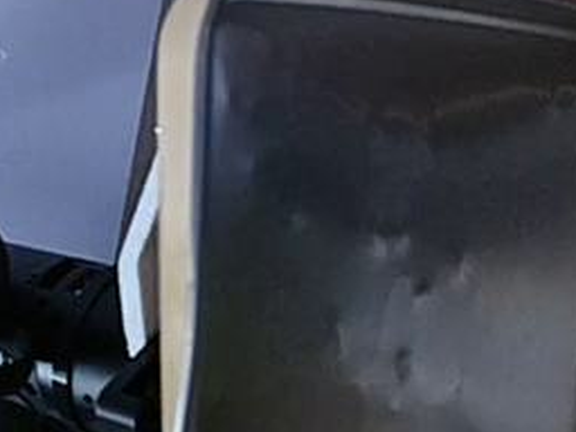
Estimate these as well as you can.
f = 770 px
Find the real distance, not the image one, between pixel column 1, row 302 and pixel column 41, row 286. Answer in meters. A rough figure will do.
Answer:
0.02 m
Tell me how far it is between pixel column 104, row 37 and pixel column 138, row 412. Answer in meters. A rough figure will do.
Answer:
0.54 m
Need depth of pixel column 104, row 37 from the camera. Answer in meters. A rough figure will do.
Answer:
0.67 m
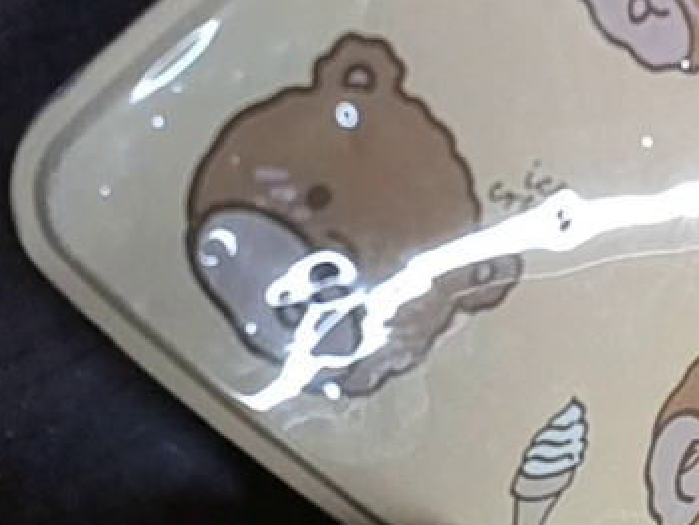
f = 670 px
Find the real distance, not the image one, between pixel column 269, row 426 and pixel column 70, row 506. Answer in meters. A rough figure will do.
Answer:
0.03 m
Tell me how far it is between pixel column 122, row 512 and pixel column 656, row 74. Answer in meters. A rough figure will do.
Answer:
0.09 m
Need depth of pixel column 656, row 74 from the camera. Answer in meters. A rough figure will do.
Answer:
0.09 m
